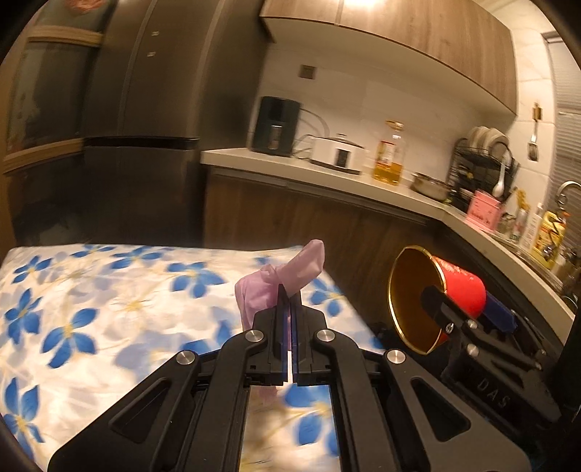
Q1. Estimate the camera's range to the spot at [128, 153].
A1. The spot at [128, 153] sits about 67.0 cm away.

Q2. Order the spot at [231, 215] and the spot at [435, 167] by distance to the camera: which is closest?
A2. The spot at [231, 215] is in front.

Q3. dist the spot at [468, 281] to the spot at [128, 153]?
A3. The distance is about 100.9 cm.

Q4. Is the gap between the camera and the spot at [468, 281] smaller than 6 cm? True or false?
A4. False.

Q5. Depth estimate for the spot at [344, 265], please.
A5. Close to 90.2 cm.

